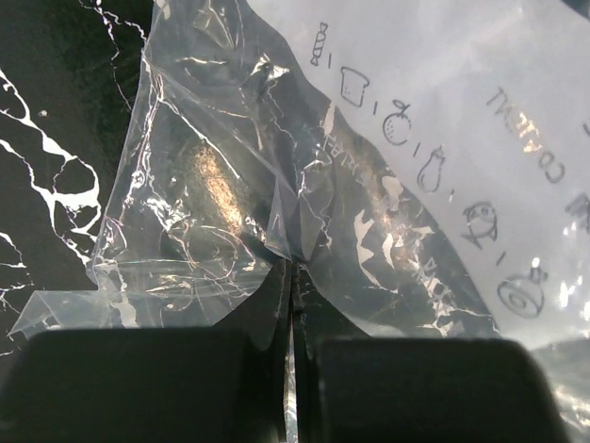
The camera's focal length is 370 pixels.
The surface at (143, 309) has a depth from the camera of 15.5 centimeters.
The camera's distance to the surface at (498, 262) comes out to 15.2 centimeters.
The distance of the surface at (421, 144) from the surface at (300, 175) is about 4.7 centimeters.
